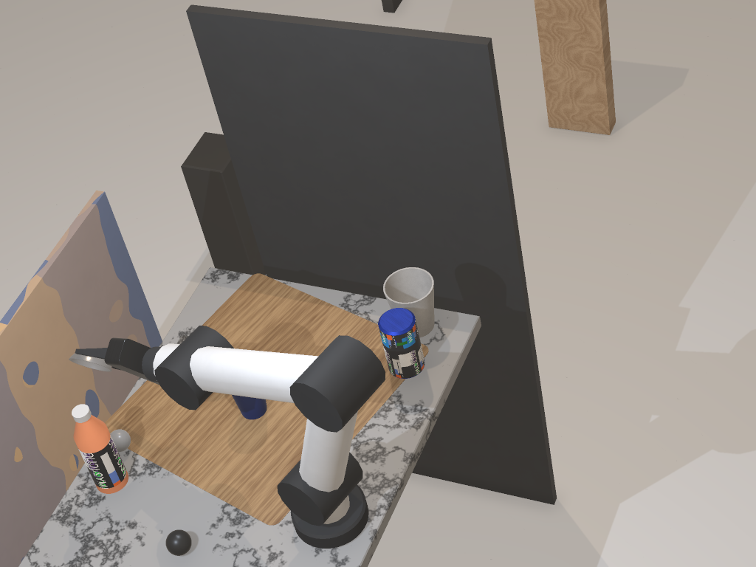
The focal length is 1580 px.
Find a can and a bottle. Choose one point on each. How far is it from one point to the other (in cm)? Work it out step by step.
Can: pixel (401, 342), depth ~ 274.4 cm
Bottle: pixel (99, 451), depth ~ 266.5 cm
Gap in the image plane ~ 54.2 cm
Depth gap = 274.4 - 266.5 = 7.9 cm
Distance = sqrt(gap in the image plane**2 + depth gap**2) = sqrt(54.2**2 + 7.9**2) = 54.8 cm
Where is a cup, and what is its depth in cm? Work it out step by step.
Position in the image: (413, 295)
Edge pixels: (388, 302), (433, 302)
Apparent size = 433 - 388 = 45 px
Actual size ~ 8.1 cm
Depth = focal length * actual size / apparent size = 1580 * 8.1 / 45 = 284.4 cm
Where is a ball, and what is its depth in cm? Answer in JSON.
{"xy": [179, 543], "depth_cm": 259.4}
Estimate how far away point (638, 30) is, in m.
4.736
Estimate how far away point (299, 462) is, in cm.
254.1
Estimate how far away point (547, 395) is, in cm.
379.7
